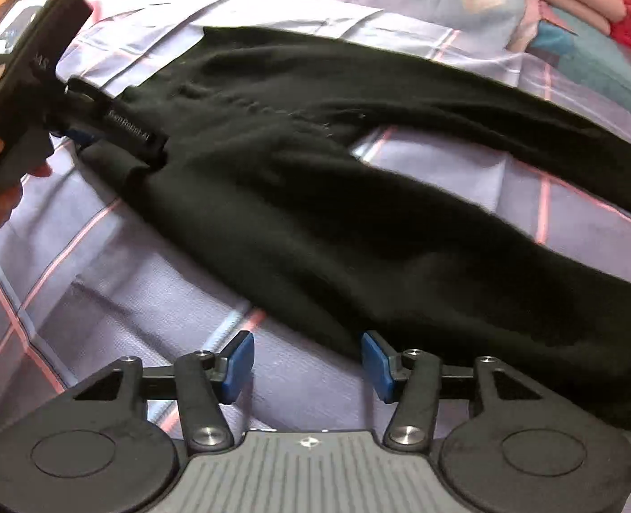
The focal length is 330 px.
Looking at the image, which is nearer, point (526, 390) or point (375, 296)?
point (526, 390)

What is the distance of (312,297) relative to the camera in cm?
18.9

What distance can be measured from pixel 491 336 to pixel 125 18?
0.740 meters

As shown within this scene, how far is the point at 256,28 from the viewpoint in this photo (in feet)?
1.217

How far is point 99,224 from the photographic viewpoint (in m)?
0.229

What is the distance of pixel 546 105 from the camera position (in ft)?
0.903

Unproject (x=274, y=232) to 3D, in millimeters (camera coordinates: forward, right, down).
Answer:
(211, -25, -15)

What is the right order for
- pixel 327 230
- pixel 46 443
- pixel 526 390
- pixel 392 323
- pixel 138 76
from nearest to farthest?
pixel 46 443
pixel 526 390
pixel 392 323
pixel 327 230
pixel 138 76

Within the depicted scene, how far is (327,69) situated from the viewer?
325 mm

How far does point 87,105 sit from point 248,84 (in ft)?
0.606

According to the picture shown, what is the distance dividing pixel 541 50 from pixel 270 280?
34.14 inches

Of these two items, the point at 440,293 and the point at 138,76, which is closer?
the point at 440,293

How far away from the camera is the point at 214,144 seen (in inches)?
10.22

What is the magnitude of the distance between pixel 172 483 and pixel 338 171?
20.2cm

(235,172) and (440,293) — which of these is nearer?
(440,293)

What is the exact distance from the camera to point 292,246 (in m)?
0.203

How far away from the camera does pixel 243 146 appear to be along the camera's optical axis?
0.246m

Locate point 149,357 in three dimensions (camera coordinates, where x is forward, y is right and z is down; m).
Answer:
(0.172, -0.095, 0.058)

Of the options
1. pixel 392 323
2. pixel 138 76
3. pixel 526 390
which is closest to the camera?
pixel 526 390

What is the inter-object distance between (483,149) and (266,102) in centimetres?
20.7

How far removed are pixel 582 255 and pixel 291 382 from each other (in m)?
0.224

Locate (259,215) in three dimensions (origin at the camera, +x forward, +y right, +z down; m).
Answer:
(0.220, -0.037, -0.027)

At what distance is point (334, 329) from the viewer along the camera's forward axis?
0.179 m
